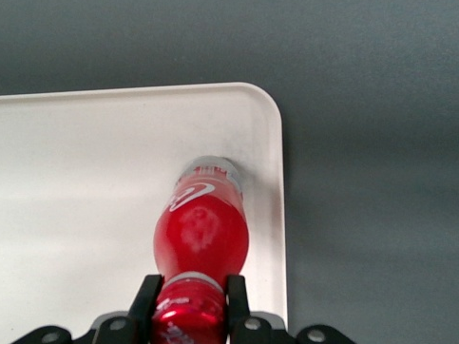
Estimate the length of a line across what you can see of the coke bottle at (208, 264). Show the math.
True size: about 4.1 cm
Endpoints: (156, 264), (243, 265)
Size in the image = sqrt((243 - 156)^2 + (265 - 264)^2) = 87 px
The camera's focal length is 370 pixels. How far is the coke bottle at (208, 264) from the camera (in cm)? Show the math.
Distance from the camera = focal length * true size / size in the image = 370 * 4.1 / 87 = 17.4 cm
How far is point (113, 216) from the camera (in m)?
0.309
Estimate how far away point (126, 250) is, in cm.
31.0
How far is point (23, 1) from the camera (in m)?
0.307
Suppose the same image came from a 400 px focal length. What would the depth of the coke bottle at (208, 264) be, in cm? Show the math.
Distance from the camera = focal length * true size / size in the image = 400 * 4.1 / 87 = 18.9 cm
